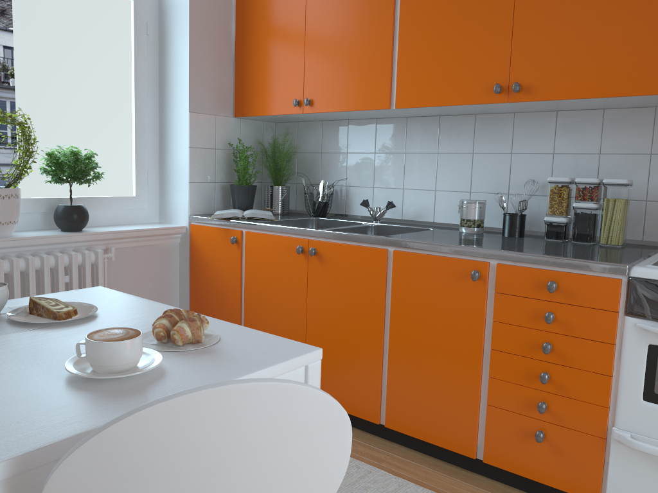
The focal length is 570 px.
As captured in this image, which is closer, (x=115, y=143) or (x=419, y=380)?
(x=419, y=380)

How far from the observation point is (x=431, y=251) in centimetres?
219

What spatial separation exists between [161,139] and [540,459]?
2.43 m

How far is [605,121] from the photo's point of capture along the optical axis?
7.75 feet

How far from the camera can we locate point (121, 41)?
2959 mm

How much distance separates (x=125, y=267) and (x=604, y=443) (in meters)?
2.25

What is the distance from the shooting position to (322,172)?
333 cm

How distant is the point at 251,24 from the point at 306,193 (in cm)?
97

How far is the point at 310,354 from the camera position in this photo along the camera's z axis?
1.11 meters

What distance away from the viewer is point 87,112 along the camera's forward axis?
2.85 metres

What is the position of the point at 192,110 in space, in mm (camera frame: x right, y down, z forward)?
(-639, -696, 3043)

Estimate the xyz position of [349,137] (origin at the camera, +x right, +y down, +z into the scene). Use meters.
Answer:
(0.21, -0.58, 3.19)

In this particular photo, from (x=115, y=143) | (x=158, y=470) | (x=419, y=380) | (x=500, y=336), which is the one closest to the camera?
(x=158, y=470)

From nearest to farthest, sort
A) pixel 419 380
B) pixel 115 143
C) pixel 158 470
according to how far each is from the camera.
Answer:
pixel 158 470, pixel 419 380, pixel 115 143

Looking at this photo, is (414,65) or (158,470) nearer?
(158,470)

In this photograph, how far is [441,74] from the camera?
2428 mm

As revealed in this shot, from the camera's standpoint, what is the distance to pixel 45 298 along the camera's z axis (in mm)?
1347

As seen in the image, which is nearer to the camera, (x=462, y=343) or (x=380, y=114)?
(x=462, y=343)

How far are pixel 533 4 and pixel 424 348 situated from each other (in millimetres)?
1383

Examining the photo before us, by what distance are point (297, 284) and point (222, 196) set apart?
0.90 metres

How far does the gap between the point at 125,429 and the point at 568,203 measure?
2.09 meters

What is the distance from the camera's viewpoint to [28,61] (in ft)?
8.58

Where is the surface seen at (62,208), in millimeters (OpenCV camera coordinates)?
(-1161, -148, 2646)
